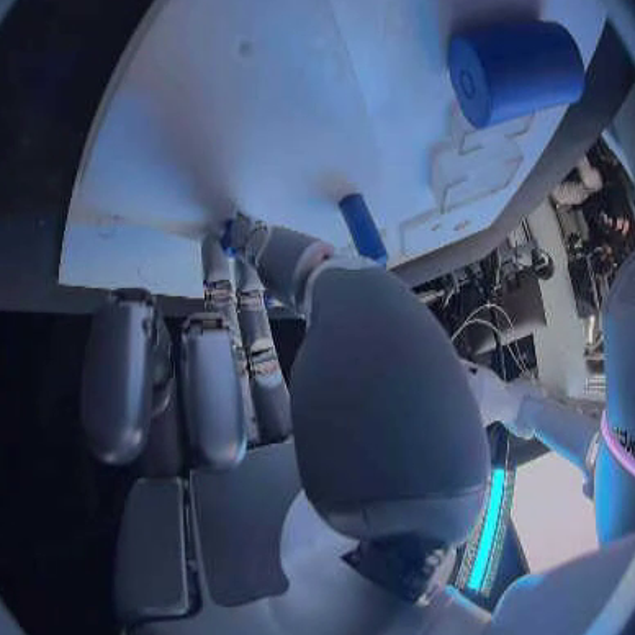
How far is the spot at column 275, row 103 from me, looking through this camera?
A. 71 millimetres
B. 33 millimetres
A.

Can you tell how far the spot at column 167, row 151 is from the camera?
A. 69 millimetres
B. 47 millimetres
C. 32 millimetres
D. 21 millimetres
A.

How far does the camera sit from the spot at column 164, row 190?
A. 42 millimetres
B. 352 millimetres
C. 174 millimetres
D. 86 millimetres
D.

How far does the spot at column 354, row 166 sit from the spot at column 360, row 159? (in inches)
0.2 inches

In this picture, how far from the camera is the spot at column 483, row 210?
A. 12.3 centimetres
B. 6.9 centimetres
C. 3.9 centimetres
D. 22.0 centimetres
D.

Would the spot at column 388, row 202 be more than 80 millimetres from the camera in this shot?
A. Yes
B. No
A.

